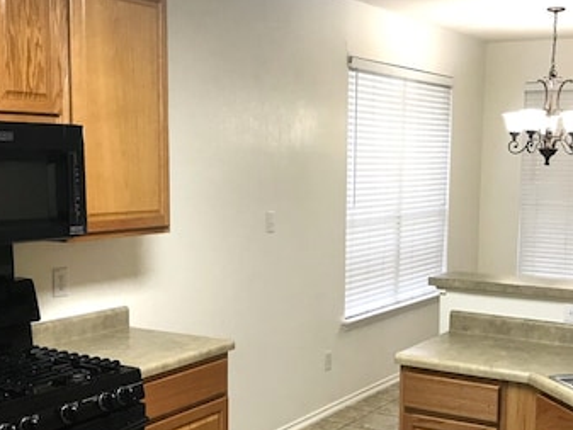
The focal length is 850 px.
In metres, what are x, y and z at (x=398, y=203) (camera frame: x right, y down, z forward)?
(0.81, -0.08, 6.11)

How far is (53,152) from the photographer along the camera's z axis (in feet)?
9.95

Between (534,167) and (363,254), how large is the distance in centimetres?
227

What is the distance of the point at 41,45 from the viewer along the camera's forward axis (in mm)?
3003

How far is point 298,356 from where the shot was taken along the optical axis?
199 inches

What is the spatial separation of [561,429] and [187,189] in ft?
6.91

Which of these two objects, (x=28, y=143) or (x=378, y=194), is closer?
(x=28, y=143)

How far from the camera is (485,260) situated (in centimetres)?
742

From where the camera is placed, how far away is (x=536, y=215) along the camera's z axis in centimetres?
721

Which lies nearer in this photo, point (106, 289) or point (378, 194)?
point (106, 289)

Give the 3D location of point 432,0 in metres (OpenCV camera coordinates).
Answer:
(0.92, -1.33, 5.38)

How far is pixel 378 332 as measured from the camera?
5893 millimetres

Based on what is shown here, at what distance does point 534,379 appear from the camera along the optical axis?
9.79 feet

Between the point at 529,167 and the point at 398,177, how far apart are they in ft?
5.60

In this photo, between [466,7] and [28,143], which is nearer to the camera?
[28,143]

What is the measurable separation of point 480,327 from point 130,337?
1516mm

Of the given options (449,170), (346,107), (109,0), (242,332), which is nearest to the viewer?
(109,0)

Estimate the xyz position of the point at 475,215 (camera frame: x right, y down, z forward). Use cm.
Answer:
(164, 0, 737)

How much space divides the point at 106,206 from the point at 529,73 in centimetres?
486

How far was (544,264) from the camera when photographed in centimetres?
722

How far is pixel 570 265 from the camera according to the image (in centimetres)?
707

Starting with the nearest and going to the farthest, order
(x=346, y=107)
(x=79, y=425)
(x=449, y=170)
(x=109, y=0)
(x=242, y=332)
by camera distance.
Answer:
(x=79, y=425)
(x=109, y=0)
(x=242, y=332)
(x=346, y=107)
(x=449, y=170)

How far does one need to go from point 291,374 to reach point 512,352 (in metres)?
1.87
